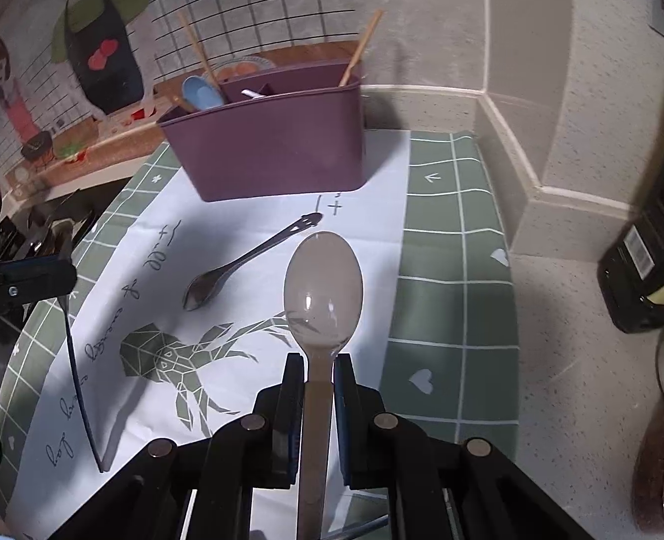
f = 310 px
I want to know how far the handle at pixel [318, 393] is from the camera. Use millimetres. 102 mm
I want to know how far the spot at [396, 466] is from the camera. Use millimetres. 60 mm
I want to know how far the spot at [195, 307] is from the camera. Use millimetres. 222 mm
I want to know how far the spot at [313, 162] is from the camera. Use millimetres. 260 mm
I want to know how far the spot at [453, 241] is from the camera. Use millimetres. 223 mm
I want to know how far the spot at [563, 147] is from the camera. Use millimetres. 149 mm
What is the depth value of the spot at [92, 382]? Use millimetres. 186 mm
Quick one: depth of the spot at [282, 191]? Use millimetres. 290 mm
